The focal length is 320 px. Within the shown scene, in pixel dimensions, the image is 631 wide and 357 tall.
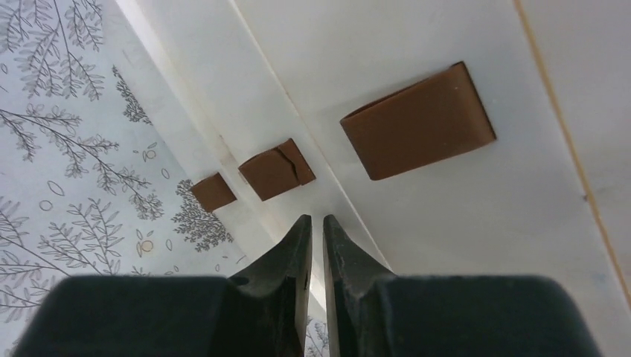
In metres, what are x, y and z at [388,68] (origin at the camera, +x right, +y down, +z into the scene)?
(0.020, -0.032, 0.090)

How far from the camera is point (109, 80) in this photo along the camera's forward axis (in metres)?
0.219

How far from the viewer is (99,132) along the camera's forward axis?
0.212 m

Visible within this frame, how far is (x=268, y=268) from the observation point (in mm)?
84

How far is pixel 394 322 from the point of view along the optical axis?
0.103ft

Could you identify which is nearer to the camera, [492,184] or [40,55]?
[492,184]

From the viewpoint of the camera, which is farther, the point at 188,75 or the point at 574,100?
the point at 188,75

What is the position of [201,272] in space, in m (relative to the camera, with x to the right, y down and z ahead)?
(-0.088, 0.068, 0.240)

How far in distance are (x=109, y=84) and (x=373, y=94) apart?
205mm

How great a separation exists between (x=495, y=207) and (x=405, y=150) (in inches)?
1.25

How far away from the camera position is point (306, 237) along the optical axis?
11.9 centimetres

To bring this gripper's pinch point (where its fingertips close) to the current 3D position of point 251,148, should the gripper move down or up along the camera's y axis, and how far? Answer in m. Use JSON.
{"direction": "up", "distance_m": 0.034}

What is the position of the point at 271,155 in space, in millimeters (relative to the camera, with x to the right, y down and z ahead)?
(-20, -12, 139)

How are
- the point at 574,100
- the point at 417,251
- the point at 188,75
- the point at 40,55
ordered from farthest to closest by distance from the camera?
the point at 40,55 > the point at 188,75 > the point at 417,251 > the point at 574,100

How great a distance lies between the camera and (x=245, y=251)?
0.255m

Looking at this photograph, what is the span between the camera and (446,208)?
104 mm

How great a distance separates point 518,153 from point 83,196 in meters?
0.237

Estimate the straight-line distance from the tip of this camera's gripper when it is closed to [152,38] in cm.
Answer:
11.9

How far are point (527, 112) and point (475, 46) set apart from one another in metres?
0.020

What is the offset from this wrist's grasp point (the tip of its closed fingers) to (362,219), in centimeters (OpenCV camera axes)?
(1.9, -0.3, -1.7)

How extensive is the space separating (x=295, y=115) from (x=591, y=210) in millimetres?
94

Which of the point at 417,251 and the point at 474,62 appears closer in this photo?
the point at 474,62

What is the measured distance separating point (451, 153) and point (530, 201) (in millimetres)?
25

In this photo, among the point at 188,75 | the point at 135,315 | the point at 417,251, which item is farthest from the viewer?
the point at 188,75

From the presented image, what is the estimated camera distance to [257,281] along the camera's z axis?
0.073 meters

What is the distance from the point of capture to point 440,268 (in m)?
0.120

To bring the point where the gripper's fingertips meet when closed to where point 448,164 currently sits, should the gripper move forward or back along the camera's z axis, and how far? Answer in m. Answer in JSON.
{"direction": "back", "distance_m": 0.054}
